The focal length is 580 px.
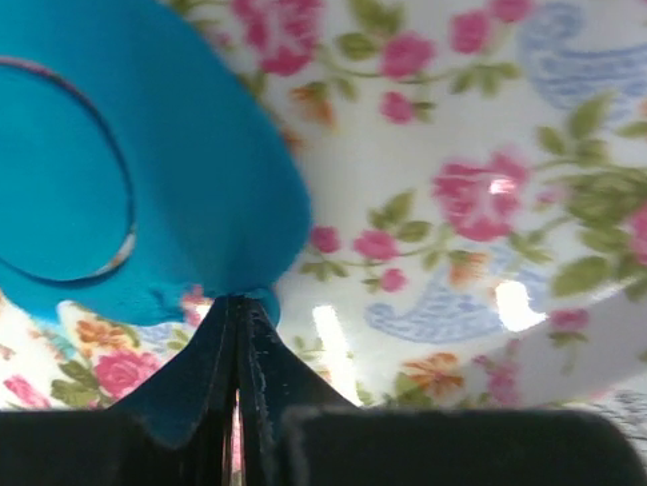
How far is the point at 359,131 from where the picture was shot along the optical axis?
12.0 centimetres

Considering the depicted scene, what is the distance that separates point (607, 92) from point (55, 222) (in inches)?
5.02

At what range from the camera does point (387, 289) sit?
0.140 meters

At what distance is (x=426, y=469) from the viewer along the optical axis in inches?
1.29

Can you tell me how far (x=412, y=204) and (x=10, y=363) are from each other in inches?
6.29

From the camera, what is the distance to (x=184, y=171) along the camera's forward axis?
0.128 meters

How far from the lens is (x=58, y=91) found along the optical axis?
12.4cm

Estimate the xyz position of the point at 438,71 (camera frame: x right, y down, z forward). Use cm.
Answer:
(2.1, -3.2, 11.1)

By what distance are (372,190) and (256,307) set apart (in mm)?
38

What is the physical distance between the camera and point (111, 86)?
0.395 feet

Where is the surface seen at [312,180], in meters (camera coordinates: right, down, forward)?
(-0.003, -0.014, 0.129)

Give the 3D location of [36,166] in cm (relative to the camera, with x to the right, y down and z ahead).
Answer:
(-7.2, -1.9, 13.6)

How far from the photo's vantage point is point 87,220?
0.466ft

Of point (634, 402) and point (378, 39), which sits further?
point (634, 402)

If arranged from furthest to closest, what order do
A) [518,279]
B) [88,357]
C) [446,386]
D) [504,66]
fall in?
1. [88,357]
2. [446,386]
3. [518,279]
4. [504,66]

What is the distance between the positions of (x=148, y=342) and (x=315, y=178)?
80mm

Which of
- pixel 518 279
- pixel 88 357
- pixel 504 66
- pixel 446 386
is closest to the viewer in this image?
pixel 504 66

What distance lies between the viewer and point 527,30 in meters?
0.104

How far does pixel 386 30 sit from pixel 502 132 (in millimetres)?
29

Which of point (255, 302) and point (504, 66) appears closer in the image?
point (504, 66)

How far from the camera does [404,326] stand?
0.477 ft

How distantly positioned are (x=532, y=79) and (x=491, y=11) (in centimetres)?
1.4

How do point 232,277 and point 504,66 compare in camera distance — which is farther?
point 232,277
